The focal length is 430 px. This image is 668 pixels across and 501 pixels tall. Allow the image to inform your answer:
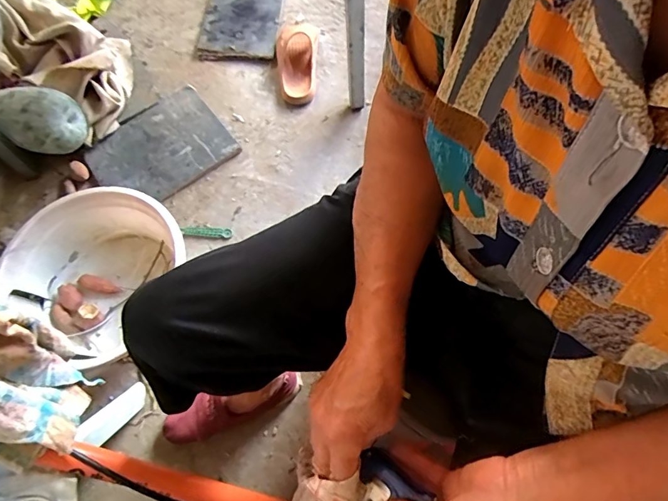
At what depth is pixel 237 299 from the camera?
0.35 metres

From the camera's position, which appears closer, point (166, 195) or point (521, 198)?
point (521, 198)

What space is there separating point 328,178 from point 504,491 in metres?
0.75

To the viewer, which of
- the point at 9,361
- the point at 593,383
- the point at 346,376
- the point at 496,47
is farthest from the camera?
the point at 9,361

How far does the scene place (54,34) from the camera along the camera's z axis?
1019 mm

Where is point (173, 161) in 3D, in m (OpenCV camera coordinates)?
(-0.361, -0.199, 0.954)

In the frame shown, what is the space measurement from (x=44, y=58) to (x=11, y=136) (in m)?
0.23

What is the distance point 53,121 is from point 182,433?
2.181 feet

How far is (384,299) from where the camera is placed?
1.114 ft

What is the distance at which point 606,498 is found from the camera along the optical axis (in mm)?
277

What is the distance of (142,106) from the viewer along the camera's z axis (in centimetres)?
102.5

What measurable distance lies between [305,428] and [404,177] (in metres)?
0.53

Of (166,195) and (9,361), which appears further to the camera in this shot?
(166,195)

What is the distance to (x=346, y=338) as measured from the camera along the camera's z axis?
36.9 cm

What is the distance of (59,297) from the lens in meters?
0.82

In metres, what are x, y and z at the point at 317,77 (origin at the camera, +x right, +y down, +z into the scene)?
(-0.041, -0.418, 1.048)

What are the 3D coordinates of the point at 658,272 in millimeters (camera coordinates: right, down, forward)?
(148, 10, 202)

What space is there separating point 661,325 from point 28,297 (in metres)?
0.92

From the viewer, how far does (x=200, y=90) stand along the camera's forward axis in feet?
3.43

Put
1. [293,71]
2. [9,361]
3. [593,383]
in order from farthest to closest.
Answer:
[293,71]
[9,361]
[593,383]

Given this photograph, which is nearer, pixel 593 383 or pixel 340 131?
pixel 593 383

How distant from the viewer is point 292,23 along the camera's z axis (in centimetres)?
111.3

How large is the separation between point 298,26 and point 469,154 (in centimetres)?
99.0
